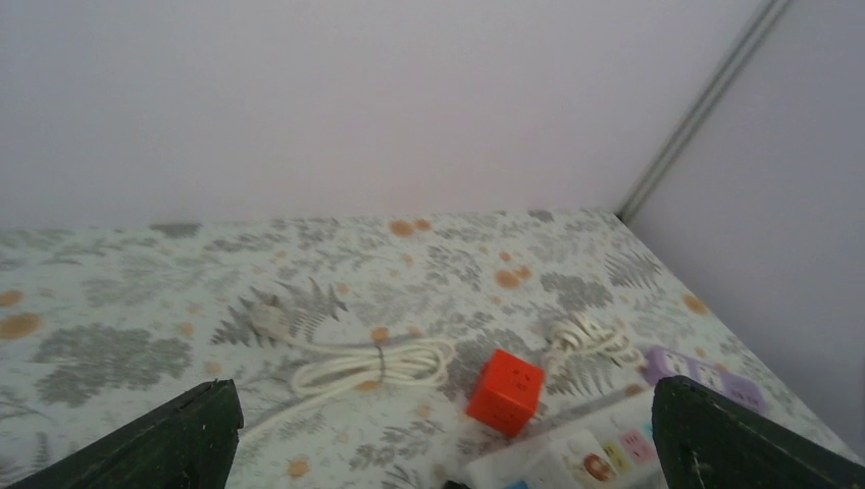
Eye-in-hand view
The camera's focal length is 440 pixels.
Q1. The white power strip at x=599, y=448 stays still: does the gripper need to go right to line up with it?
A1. yes

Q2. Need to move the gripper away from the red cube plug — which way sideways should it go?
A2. left

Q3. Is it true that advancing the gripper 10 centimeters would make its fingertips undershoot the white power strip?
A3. yes

